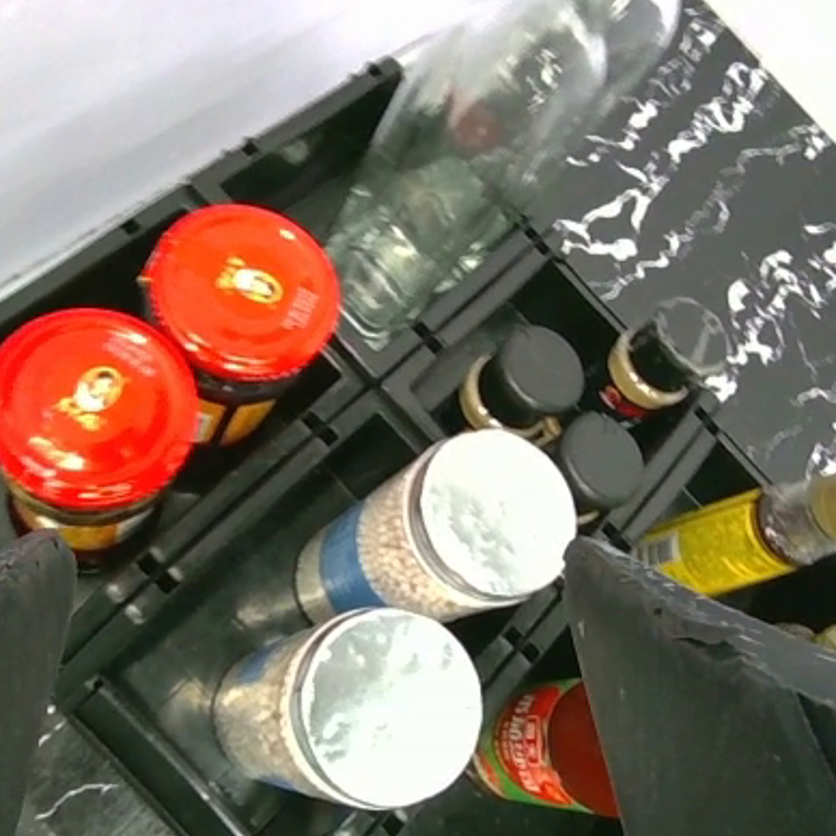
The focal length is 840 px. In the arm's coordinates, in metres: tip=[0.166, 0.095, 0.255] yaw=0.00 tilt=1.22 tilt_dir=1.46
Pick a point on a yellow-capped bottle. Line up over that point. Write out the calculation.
Yellow-capped bottle: pixel (735, 544)
Going straight down, the gripper lands at: (169, 664)
Gap right in the picture ≈ 0.236 m
Gap up in the picture ≈ 0.052 m
Picture right, in the arm's axes = (cos(yaw), sin(yaw)) = (cos(0.00), sin(0.00)) = (1.000, 0.000)
Picture up, in the arm's axes = (-sin(yaw), cos(yaw)) = (0.000, 1.000)
Move = gap right × picture right + gap up × picture up = 0.236 × (1.000, 0.000) + 0.052 × (0.000, 1.000) = (0.236, 0.052) m
Target = tip + move = (0.166, 0.095) + (0.236, 0.052) = (0.402, 0.147) m
Distance to move = √(0.236² + 0.052²) = 0.242 m
Lined up to begin with (within 0.02 m)? 0.242 ≥ 0.02, so no
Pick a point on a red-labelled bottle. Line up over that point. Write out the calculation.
Red-labelled bottle: pixel (539, 755)
Going straight down, the gripper lands at: (169, 664)
Gap right in the picture ≈ 0.140 m
Gap up in the picture ≈ -0.037 m
Picture right, in the arm's axes = (cos(yaw), sin(yaw)) = (cos(0.00), sin(0.00)) = (1.000, 0.000)
Picture up, in the arm's axes = (-sin(yaw), cos(yaw)) = (0.000, 1.000)
Move = gap right × picture right + gap up × picture up = 0.140 × (1.000, 0.000) + (-0.037) × (0.000, 1.000) = (0.140, -0.037) m
Target = tip + move = (0.166, 0.095) + (0.140, -0.037) = (0.306, 0.058) m
Distance to move = √(0.140² + (-0.037)²) = 0.145 m
Lined up to begin with (within 0.02 m)? 0.145 ≥ 0.02, so no
